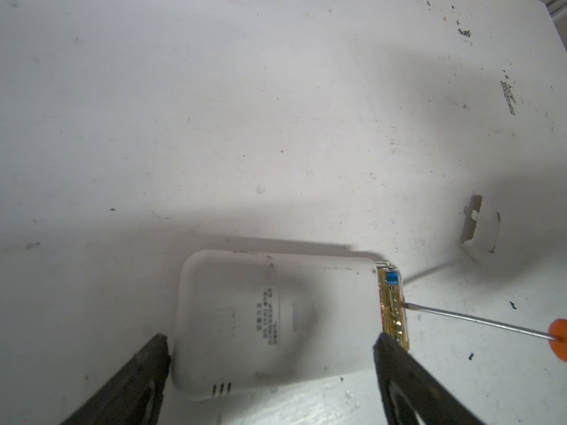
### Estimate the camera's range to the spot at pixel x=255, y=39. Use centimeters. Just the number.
15.7

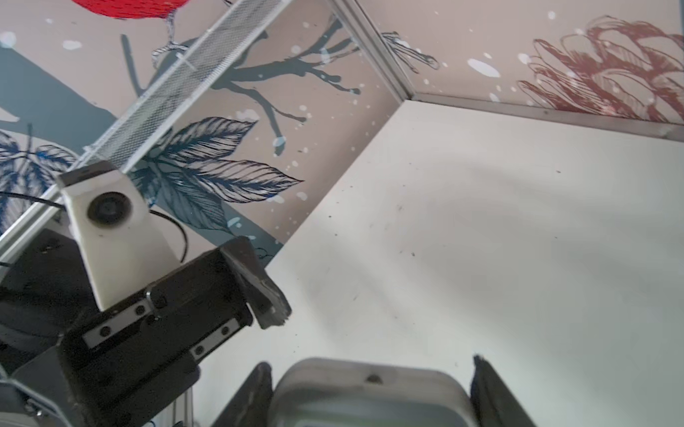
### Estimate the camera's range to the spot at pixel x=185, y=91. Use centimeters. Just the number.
61.4

